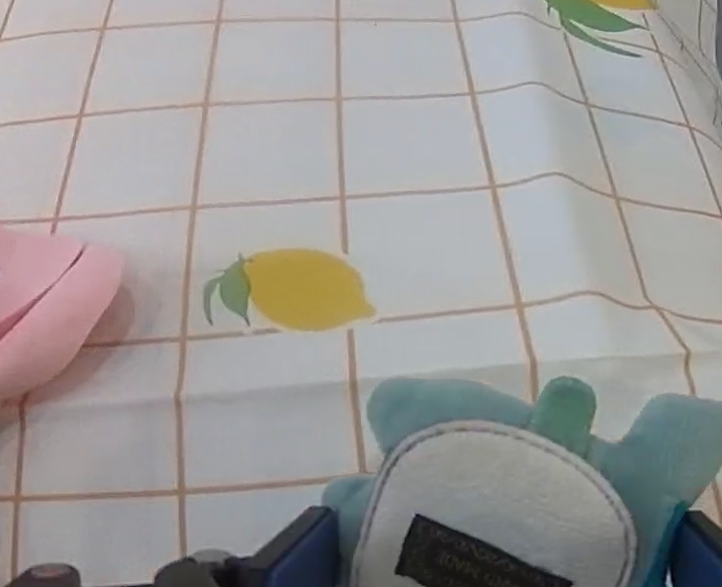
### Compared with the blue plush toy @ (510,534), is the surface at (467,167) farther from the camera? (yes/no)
yes

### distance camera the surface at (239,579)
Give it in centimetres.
9.4 centimetres

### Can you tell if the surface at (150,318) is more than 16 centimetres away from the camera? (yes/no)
yes

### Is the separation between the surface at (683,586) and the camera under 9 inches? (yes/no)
yes

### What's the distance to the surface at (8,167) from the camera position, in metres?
0.243 metres

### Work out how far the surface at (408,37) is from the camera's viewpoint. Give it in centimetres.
28.3 centimetres

